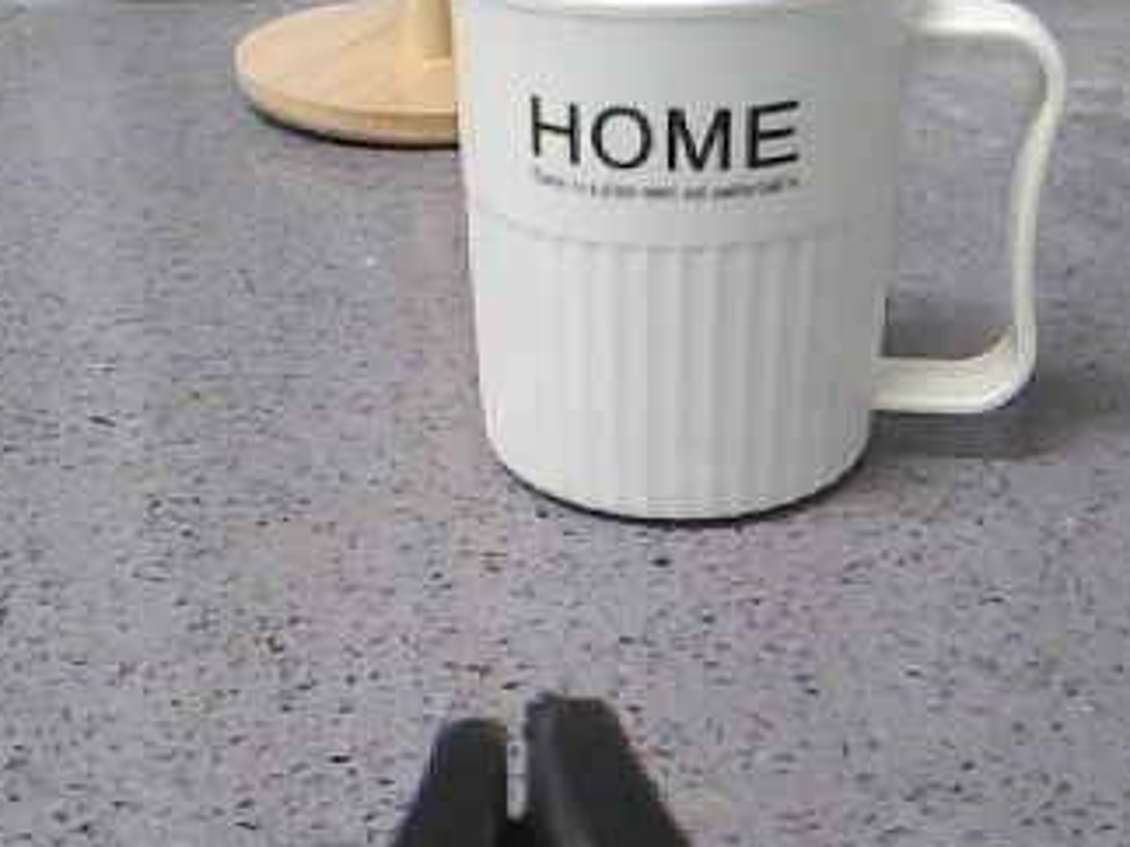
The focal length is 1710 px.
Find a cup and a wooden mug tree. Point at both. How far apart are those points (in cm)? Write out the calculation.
Cup: pixel (683, 68), depth ≈ 26.5 cm
Wooden mug tree: pixel (348, 68), depth ≈ 53.9 cm
Difference across the image ≈ 9.4 cm
Depth difference = 53.9 - 26.5 = 27.4 cm
Distance = √(difference across the image² + depth difference²) = √(9.4² + 27.4²) = 29.0 cm
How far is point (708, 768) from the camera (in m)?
0.25
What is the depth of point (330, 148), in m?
0.51
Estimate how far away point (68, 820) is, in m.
0.24
